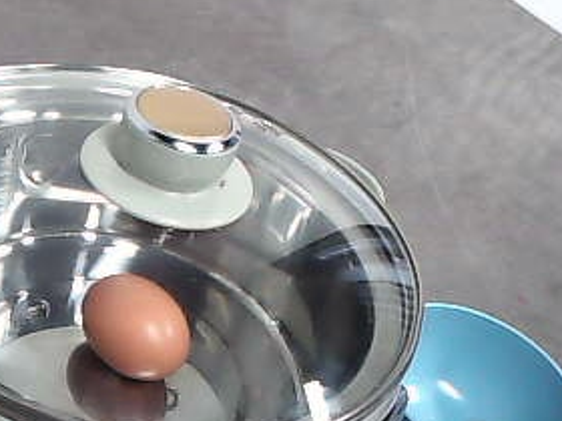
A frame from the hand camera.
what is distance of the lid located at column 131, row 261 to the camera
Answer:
It's about 47.1 centimetres away.
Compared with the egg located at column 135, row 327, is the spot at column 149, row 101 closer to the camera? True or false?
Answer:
True
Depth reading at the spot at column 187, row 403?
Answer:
It's about 44.5 centimetres away.
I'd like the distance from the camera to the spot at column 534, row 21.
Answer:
About 114.5 centimetres from the camera.
